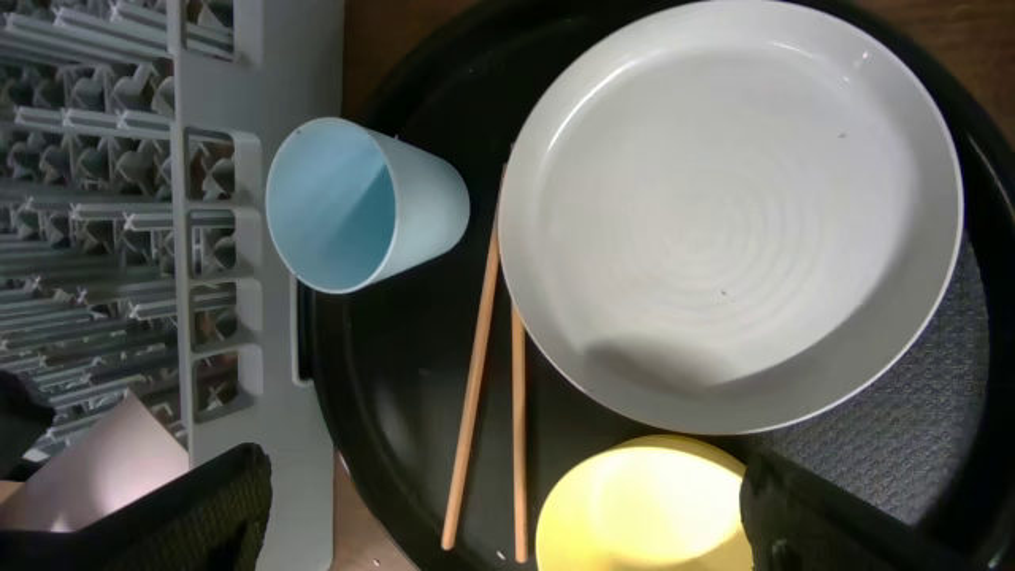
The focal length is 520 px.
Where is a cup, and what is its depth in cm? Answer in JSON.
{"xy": [368, 199], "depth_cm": 27.5}
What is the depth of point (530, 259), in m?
0.271
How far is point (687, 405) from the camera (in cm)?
25.0
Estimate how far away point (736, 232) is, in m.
0.235
